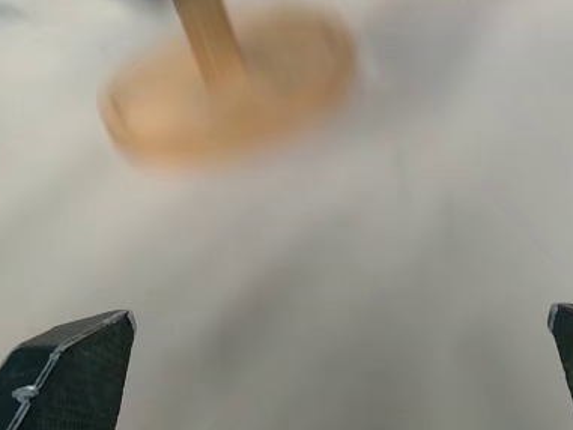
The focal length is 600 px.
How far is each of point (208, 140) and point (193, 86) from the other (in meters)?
0.052

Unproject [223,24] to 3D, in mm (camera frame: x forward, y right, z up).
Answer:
(266, -28, 83)

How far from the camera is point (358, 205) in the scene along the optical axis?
0.209 m

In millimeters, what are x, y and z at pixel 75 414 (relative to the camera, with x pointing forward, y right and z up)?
(73, -27, -25)

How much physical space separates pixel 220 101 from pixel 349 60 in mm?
62

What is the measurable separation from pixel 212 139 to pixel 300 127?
36mm

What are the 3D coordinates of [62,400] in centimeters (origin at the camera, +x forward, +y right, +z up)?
(7.0, -2.7, -2.3)

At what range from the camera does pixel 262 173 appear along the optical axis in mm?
240

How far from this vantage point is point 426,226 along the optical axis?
0.628ft

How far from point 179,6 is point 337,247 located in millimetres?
133

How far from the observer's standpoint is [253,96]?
265 mm

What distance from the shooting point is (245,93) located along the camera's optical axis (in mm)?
269

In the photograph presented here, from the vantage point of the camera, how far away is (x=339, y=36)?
287 millimetres

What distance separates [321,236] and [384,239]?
0.86 inches

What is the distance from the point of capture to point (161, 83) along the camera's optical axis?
0.304 meters

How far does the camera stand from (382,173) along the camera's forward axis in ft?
0.717

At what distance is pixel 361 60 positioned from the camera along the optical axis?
283 millimetres
